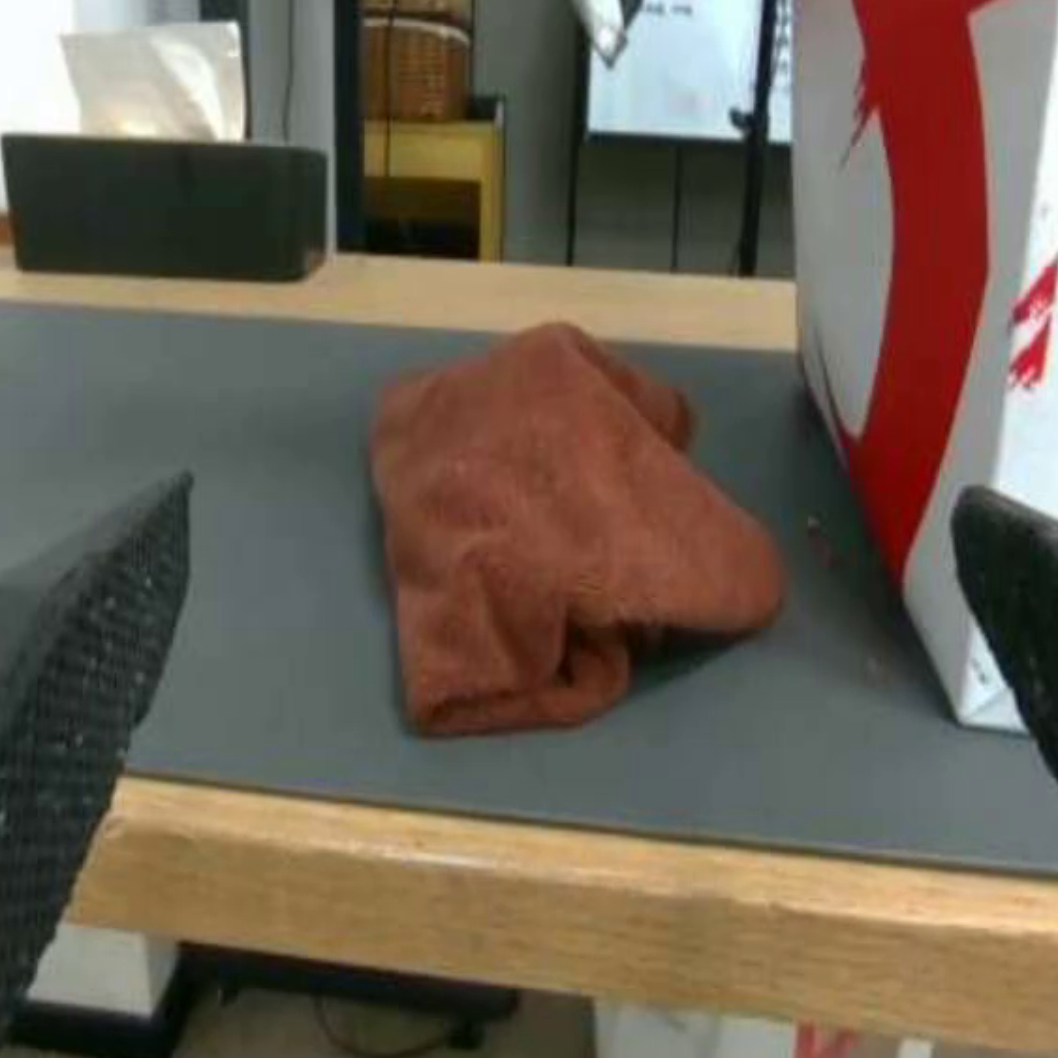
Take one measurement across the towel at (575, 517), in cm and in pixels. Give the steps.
Actual span: about 8.7 cm
Opposite edges: (393, 589), (695, 470)
Span in the image = sqrt((695 - 393)^2 + (589 - 470)^2) = 325 px
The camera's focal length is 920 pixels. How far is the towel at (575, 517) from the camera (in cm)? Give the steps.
Distance from the camera = focal length * actual span / span in the image = 920 * 8.7 / 325 = 24.6 cm
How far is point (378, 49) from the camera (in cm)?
218.9
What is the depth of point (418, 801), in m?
0.20
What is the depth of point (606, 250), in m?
2.62
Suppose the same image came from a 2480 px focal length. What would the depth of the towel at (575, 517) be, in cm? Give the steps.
Distance from the camera = focal length * actual span / span in the image = 2480 * 8.7 / 325 = 66.4 cm
